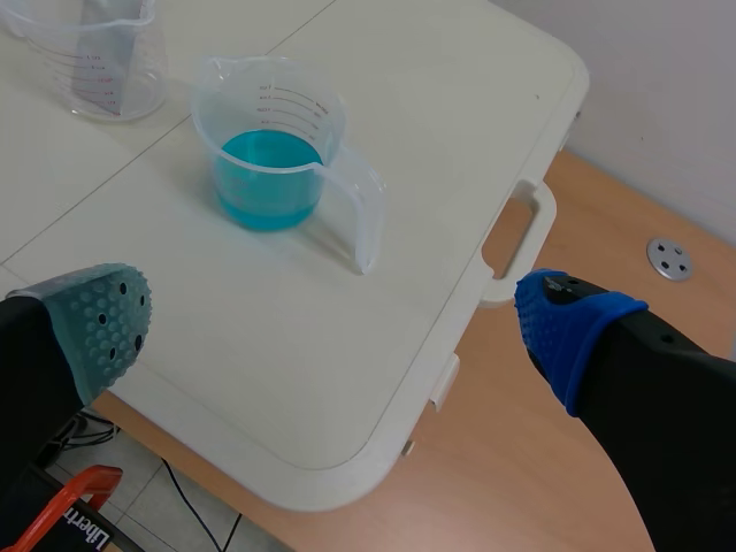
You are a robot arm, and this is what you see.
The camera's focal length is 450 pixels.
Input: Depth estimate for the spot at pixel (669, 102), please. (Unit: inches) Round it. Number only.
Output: 25
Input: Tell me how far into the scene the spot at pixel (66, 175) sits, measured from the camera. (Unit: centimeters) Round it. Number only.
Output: 32
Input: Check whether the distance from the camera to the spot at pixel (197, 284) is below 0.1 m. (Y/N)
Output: N
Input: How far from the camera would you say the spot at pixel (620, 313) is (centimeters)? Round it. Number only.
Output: 8
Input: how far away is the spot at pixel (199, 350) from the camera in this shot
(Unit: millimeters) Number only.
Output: 283
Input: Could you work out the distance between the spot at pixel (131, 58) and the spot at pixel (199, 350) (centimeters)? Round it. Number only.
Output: 20
